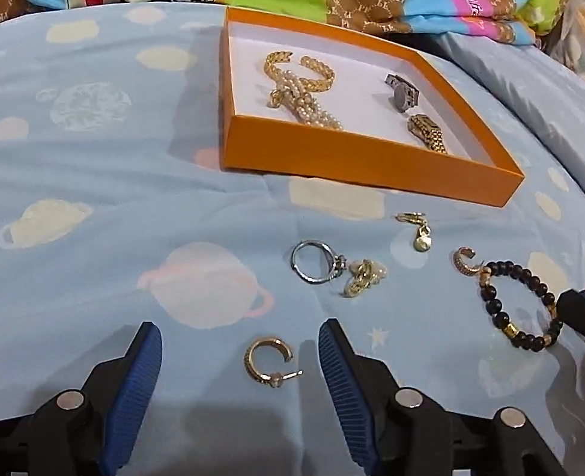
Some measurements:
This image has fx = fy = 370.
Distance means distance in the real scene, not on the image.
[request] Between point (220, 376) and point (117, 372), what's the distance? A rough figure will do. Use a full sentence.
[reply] The vector from point (220, 376) to point (117, 372) has a length of 2 in.
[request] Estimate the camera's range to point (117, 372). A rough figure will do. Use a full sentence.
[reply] Measured from the camera, point (117, 372) is 3 in away.
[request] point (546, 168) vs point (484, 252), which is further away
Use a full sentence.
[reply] Of point (546, 168) and point (484, 252), the one sitting further away is point (546, 168).
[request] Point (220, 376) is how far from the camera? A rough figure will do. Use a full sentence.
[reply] The camera sees point (220, 376) at a depth of 5 in.
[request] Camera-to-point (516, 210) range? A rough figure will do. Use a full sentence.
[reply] Point (516, 210) appears at a camera distance of 10 in.
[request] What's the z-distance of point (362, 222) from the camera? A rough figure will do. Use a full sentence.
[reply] From the look of it, point (362, 222) is 7 in from the camera.
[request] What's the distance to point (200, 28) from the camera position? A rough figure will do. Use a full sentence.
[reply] Point (200, 28) appears at a camera distance of 12 in.
